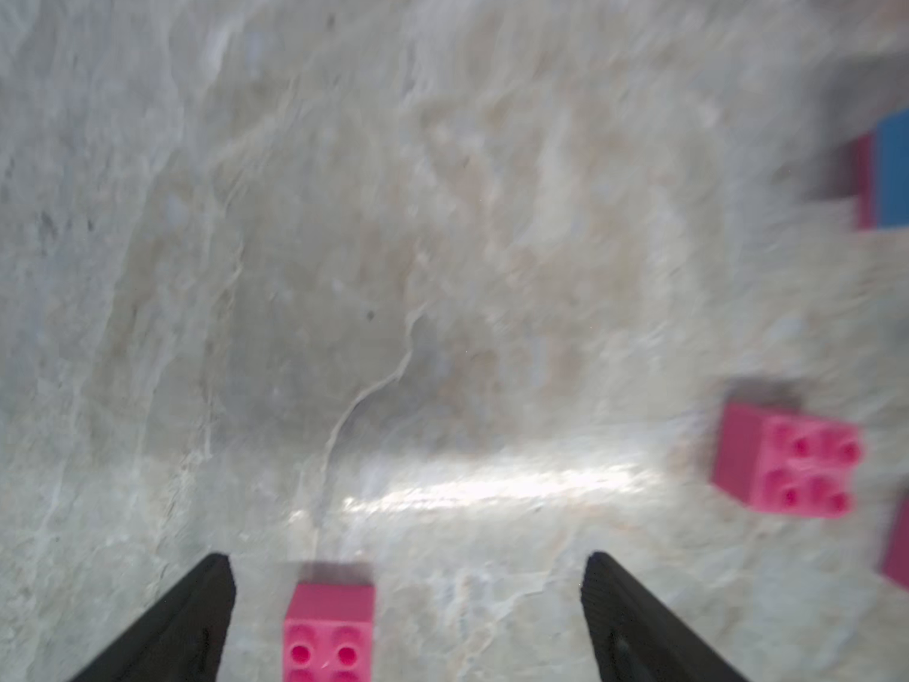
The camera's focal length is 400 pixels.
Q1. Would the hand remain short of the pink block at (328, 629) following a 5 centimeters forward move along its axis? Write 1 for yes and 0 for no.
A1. 0

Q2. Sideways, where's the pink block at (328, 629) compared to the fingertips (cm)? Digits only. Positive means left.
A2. 2.9

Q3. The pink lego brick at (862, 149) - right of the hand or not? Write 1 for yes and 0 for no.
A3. 1

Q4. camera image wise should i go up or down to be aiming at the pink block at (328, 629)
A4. down

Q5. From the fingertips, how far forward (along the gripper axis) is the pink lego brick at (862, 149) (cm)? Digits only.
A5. 9.3

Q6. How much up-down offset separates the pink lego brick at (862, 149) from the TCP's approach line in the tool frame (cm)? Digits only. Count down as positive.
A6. -8.0

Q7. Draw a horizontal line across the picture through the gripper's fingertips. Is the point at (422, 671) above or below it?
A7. below

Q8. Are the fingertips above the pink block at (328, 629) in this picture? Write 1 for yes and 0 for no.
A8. 1

